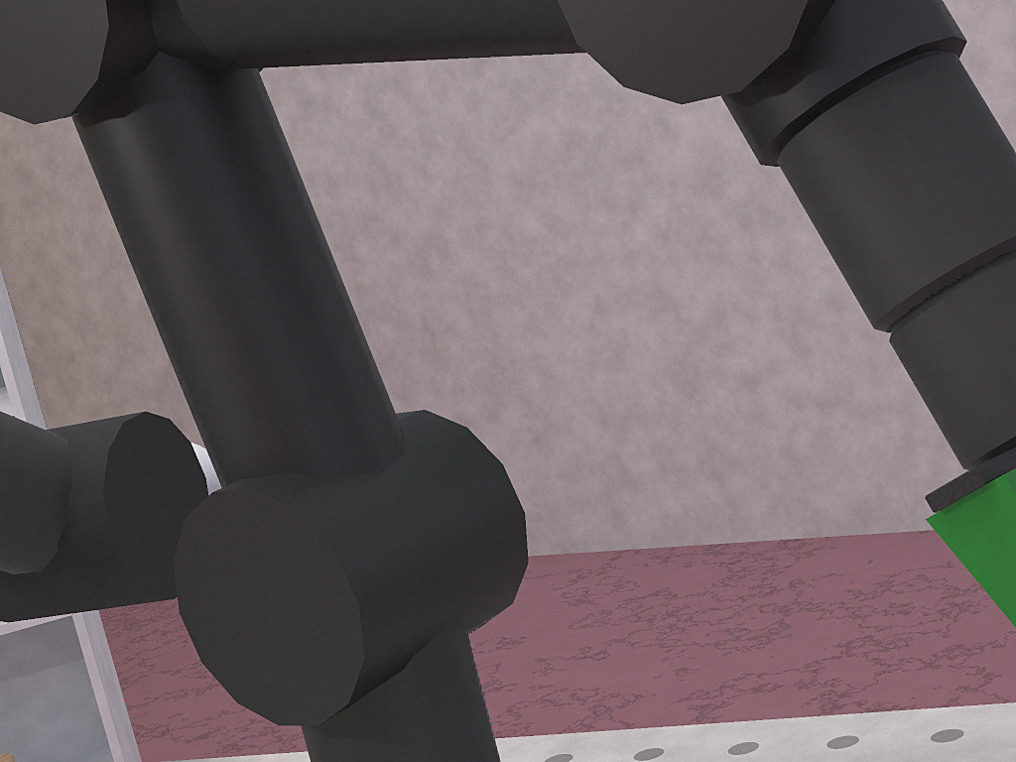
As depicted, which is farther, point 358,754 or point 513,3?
point 358,754

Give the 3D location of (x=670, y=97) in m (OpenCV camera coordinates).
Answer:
(0.053, -0.092, 0.658)

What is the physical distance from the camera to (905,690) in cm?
308.6

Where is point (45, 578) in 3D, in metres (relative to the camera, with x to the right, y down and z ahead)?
(-0.258, 0.110, 1.133)

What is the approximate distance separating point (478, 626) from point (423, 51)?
0.846ft

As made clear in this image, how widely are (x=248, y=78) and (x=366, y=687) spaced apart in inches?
9.72

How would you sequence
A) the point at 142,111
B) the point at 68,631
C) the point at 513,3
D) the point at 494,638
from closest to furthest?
1. the point at 513,3
2. the point at 142,111
3. the point at 68,631
4. the point at 494,638

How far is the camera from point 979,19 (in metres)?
3.579

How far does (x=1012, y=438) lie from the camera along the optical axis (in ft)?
2.046

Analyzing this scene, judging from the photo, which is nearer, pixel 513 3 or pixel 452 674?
pixel 513 3

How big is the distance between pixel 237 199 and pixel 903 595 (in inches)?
113.84

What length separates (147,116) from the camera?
2.605 ft

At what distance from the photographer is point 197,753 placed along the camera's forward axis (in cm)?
363.9

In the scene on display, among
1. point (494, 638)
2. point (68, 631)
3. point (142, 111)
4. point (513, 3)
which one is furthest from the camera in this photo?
point (494, 638)

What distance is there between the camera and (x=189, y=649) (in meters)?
4.389

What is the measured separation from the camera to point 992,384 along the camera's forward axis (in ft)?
2.050

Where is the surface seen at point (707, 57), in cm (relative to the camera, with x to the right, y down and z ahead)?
(6.4, -10.3, 64.5)

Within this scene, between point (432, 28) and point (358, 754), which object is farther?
point (358, 754)

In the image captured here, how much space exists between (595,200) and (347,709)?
132.15 inches

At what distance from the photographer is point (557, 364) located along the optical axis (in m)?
4.286

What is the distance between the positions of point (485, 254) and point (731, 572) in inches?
34.76

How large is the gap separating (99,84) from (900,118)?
31.6cm

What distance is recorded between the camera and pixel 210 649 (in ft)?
2.707
